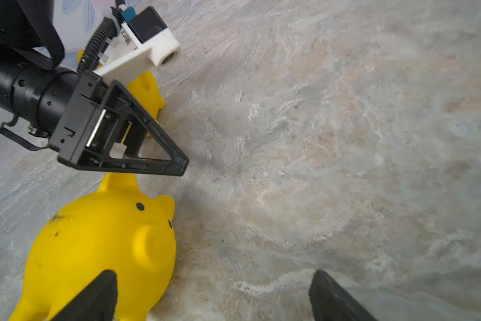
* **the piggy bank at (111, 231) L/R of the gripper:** left
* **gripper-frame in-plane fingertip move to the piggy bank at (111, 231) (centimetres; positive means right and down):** [-7.4, 2.7]
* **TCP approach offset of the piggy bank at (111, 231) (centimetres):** 5.5
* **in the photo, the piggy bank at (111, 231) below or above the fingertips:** above
